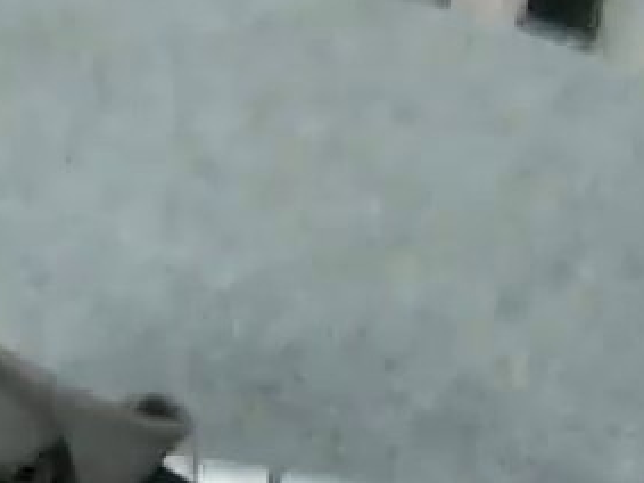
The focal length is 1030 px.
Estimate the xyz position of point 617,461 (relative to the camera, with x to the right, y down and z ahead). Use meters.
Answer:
(0.093, 0.070, 0.345)

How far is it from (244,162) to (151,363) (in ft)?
0.238

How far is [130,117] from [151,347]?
0.074 metres

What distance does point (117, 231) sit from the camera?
0.314 m

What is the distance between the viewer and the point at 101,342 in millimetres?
302

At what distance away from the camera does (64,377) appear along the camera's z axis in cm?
29.6

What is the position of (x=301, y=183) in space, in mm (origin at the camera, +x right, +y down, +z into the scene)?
(-7, -19, 338)

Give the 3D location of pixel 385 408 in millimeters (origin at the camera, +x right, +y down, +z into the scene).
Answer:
(20, 52, 326)

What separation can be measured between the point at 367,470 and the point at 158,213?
0.334ft

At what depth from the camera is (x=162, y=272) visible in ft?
1.033

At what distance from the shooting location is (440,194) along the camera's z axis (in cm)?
35.2

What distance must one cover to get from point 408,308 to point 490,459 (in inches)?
2.08

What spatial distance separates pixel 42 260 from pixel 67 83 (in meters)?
0.059

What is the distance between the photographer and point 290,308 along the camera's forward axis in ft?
1.067

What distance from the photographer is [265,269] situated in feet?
1.070

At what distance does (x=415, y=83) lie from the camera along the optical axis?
0.361m

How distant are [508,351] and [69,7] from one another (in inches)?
7.05

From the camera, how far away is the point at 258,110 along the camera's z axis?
0.340 m
